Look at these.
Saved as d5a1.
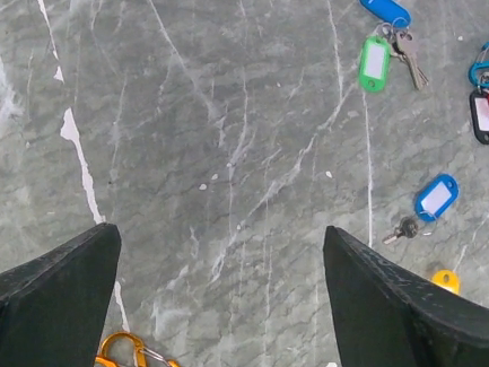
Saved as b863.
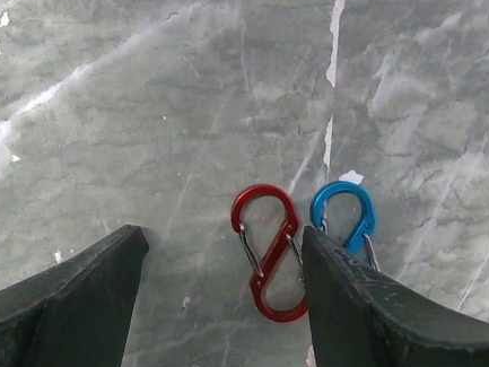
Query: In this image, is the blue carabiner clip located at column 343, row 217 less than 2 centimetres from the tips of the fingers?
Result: No.
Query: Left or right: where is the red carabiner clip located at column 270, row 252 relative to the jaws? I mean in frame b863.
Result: Right.
